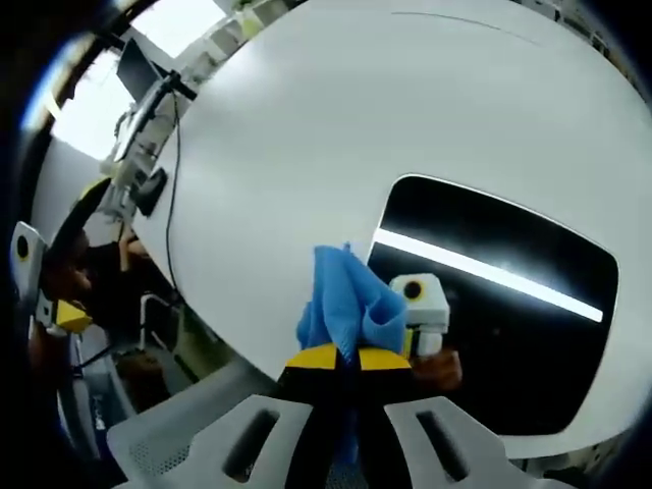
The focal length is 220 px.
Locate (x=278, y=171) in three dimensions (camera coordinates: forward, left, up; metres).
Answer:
(0.184, 0.054, 0.072)

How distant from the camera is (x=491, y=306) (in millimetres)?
105

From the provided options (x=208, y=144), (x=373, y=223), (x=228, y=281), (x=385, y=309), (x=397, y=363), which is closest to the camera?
(x=397, y=363)

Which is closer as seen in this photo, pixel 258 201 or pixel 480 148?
pixel 480 148

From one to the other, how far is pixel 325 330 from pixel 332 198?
96 millimetres

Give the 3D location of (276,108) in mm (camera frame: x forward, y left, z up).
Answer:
(211, 73, 170)

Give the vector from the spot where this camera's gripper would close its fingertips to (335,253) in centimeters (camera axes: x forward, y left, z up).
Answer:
(0.2, 1.2, 5.3)

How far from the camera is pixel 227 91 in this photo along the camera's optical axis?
288 millimetres

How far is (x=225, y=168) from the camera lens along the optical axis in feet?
0.714

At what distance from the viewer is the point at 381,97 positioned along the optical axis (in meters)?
0.166

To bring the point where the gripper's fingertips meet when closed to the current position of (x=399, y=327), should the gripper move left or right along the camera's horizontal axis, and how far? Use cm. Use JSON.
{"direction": "right", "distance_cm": 2.1}

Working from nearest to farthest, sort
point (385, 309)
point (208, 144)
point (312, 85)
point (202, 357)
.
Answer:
point (385, 309), point (312, 85), point (208, 144), point (202, 357)

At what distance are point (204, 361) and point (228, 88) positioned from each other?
131.9 centimetres

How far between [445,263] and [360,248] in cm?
5.7

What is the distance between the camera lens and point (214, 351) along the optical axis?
94.8cm

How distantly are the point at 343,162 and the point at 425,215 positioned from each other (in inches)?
3.04

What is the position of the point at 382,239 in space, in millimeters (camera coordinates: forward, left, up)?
(137, -29, 6)

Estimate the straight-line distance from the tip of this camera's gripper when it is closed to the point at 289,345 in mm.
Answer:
54

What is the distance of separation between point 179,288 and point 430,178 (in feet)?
0.957

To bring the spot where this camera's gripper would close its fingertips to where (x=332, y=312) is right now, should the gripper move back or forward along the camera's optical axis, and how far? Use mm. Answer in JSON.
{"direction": "back", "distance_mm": 19}

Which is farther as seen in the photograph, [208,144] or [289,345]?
[208,144]

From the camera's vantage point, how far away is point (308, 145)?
0.588ft

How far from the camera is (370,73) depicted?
17.8 centimetres

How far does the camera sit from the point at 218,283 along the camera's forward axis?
0.186 m

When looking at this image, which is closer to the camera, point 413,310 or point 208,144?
point 413,310

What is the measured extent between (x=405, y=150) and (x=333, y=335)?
13.9 cm

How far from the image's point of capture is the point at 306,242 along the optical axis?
159mm
